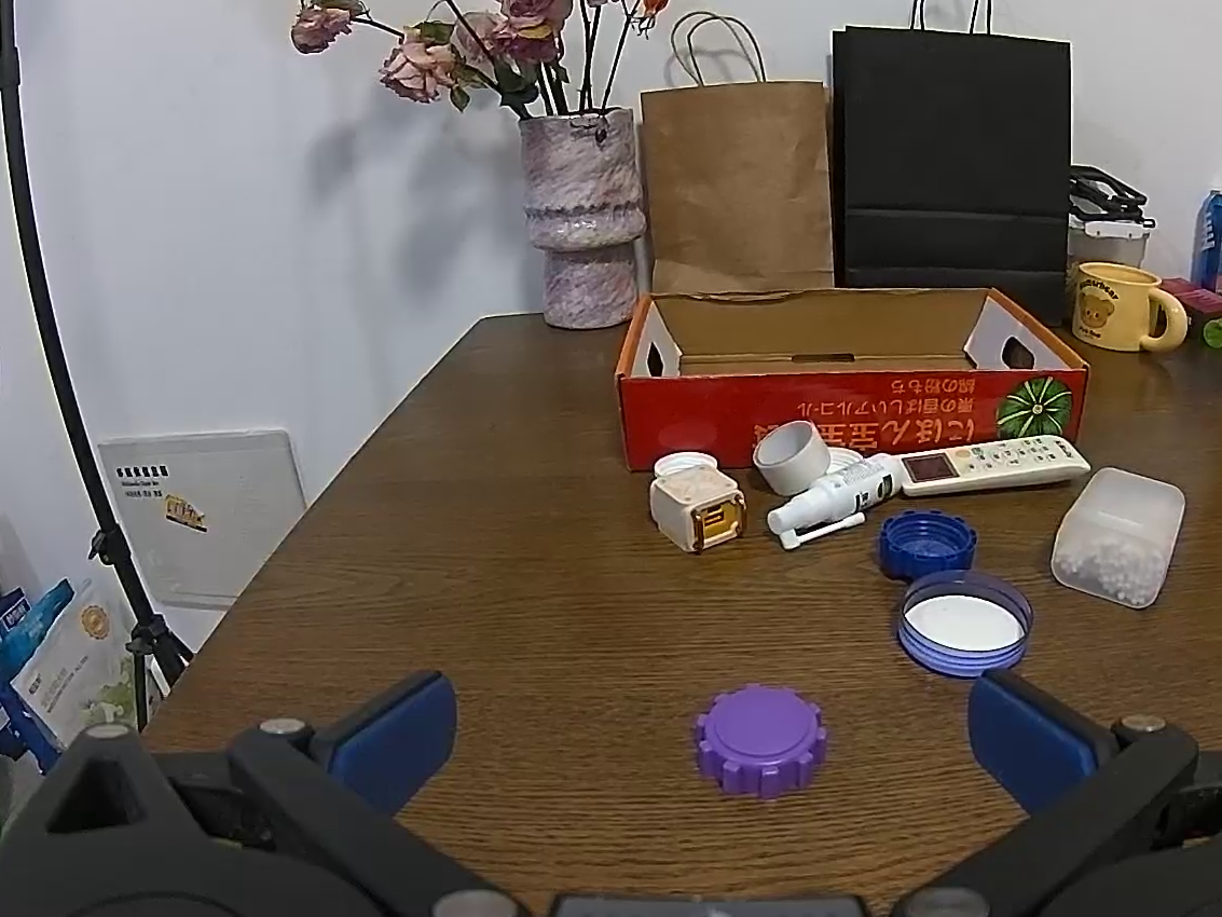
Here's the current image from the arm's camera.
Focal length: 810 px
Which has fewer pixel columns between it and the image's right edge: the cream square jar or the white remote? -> The white remote
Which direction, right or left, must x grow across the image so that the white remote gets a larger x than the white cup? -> Right
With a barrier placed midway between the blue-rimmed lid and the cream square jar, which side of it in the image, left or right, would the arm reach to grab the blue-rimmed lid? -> Right
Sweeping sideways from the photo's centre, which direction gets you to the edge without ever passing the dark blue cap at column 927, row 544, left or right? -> Left
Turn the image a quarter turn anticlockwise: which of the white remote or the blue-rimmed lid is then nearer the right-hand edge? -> The blue-rimmed lid
